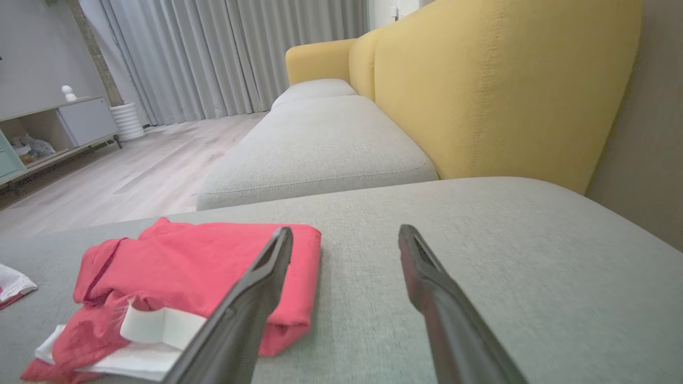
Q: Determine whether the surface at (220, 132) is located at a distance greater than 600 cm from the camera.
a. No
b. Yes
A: a
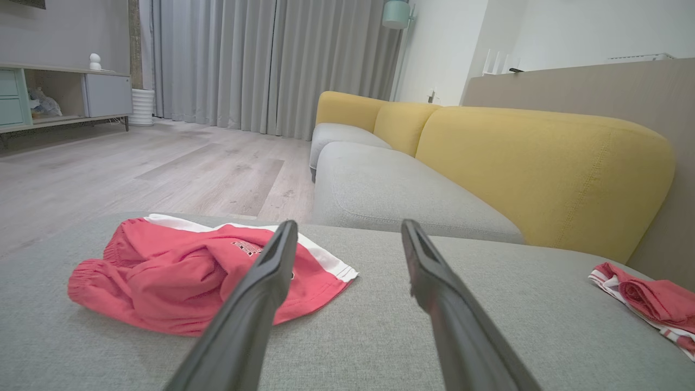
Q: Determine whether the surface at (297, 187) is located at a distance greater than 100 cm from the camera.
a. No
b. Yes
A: b
